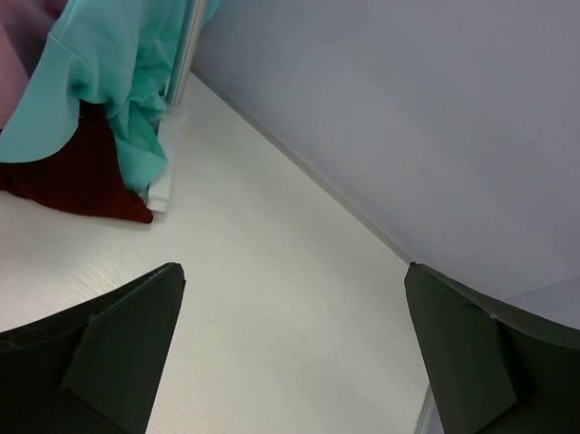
Along the camera's viewing axis, the spot at 29,268 is 43.6 cm out.
In this image, the spot at 569,20 is behind the spot at 40,419 by roughly 34.5 cm.
The photo places the spot at 114,409 at a depth of 9.5 cm.
From the viewpoint of this photo, the spot at 170,367 is 45.4 cm away.
A straight line from the spot at 170,367 to the spot at 78,284 would be 15.1 cm long.
The z-distance from the camera to the spot at 78,284 is 45.1 cm.
